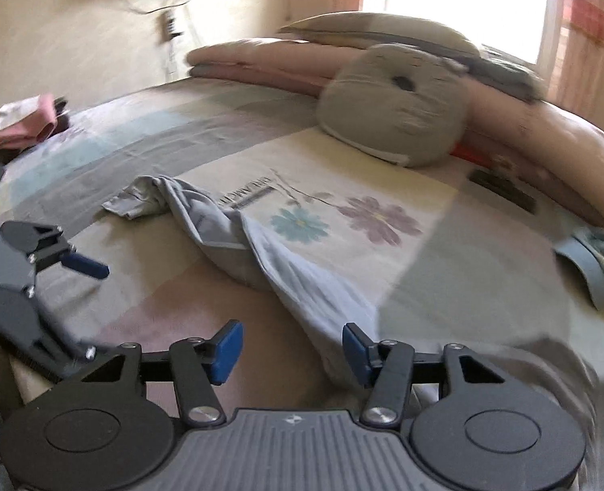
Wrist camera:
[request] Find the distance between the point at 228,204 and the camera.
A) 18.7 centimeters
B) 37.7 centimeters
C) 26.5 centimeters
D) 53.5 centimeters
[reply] B) 37.7 centimeters
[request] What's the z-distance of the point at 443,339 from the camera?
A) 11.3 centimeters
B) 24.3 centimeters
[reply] B) 24.3 centimeters
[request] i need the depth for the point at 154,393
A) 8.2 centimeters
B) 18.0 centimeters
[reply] B) 18.0 centimeters
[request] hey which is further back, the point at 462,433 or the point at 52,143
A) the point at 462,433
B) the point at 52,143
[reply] B) the point at 52,143
